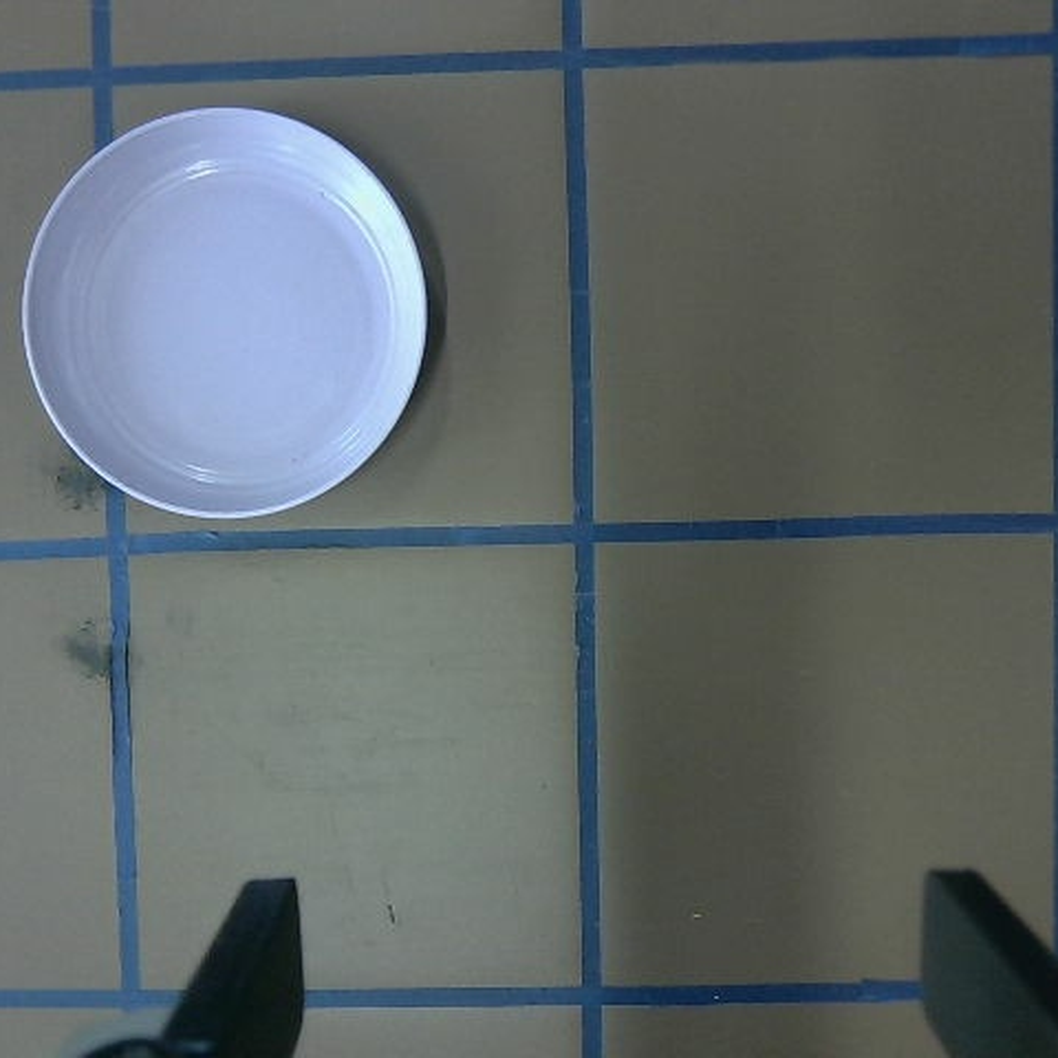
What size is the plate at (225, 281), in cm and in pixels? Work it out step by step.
Real span ≈ 19.8 cm
Edge pixels: (223, 109), (223, 516)
Span in pixels = 516 - 109 = 407 px
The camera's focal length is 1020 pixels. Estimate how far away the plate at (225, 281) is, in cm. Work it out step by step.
Depth = focal length × real span / span in pixels = 1020 × 19.8 / 407 = 49.6 cm
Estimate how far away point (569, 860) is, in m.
0.52
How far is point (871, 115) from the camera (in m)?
0.51
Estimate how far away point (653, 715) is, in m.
0.52
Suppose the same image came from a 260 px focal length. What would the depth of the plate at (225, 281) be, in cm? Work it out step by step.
Depth = focal length × real span / span in pixels = 260 × 19.8 / 407 = 12.6 cm
